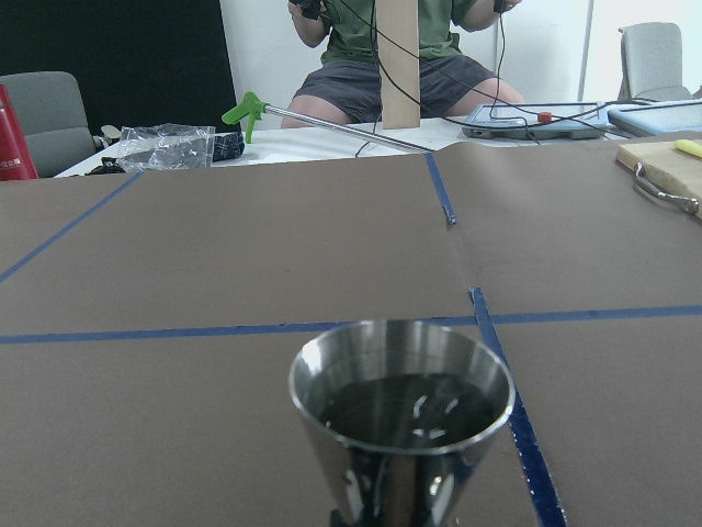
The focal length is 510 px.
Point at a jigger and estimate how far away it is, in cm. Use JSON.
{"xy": [403, 401], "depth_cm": 18.5}
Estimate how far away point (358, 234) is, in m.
0.476
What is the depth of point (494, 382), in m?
0.173
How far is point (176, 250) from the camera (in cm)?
47.8
